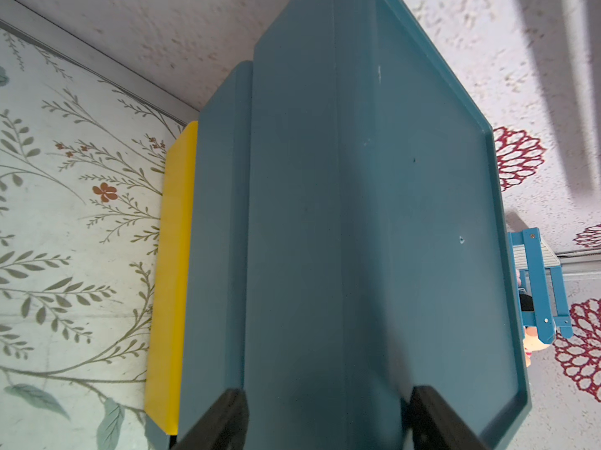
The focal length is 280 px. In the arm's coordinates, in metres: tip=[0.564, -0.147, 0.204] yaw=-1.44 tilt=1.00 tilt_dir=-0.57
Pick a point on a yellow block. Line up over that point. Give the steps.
Yellow block: pixel (164, 371)
Spot straight below the gripper: (164, 350)
Offset right in the image ~ -0.016 m
Offset up in the image ~ -0.006 m
Image right, in the arm's axes = (cos(yaw), sin(yaw)) = (cos(-1.44), sin(-1.44)) = (0.130, -0.991)
Image up, in the arm's axes = (-sin(yaw), cos(yaw)) = (0.991, 0.130)
Move = offset right * image right + offset up * image up = -0.016 * (0.130, -0.991) + (-0.006) * (0.991, 0.130) = (-0.008, 0.015) m
Goal = tip + move = (0.564, -0.147) + (-0.008, 0.015) = (0.556, -0.132) m
Distance to move = sqrt((-0.008)**2 + 0.015**2) = 0.017 m
Already lined up (within 0.02 m)? 0.017 < 0.02, so yes
